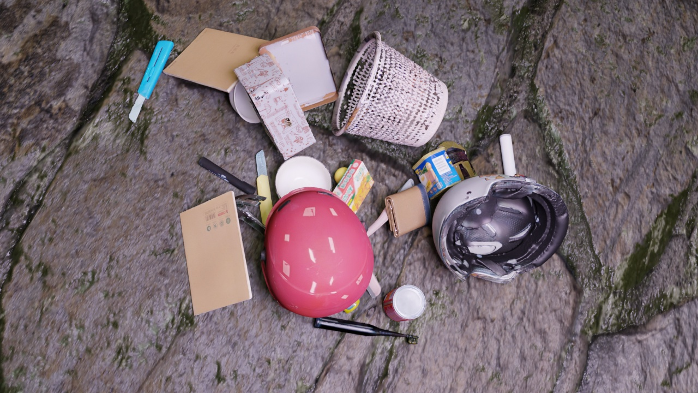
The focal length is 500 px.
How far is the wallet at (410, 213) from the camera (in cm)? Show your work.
Opposite edges: (387, 218), (429, 201)
Physical size parallel to the image plane ≈ 9.4 cm
Size in the image = √((429 − 387)² + (218 − 201)²) = 45 px
Depth = focal length × physical size / size in the image = 500 × 9.4 / 45 = 104.4 cm
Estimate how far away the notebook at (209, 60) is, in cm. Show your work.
Opposite edges: (163, 72), (267, 40)
Physical size parallel to the image plane ≈ 23.1 cm
Size in the image = √((267 − 163)² + (72 − 40)²) = 109 px
Depth = focal length × physical size / size in the image = 500 × 23.1 / 109 = 106.0 cm
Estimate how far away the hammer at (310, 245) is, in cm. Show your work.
Opposite edges: (315, 187), (315, 318)
Physical size parallel to the image plane ≈ 25.6 cm
Size in the image = 318 − 187 = 131 px
Depth = focal length × physical size / size in the image = 500 × 25.6 / 131 = 97.7 cm
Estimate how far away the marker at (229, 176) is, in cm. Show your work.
Opposite edges: (198, 159), (255, 193)
Physical size parallel to the image plane ≈ 13.7 cm
Size in the image = √((255 − 198)² + (193 − 159)²) = 66 px
Depth = focal length × physical size / size in the image = 500 × 13.7 / 66 = 103.8 cm
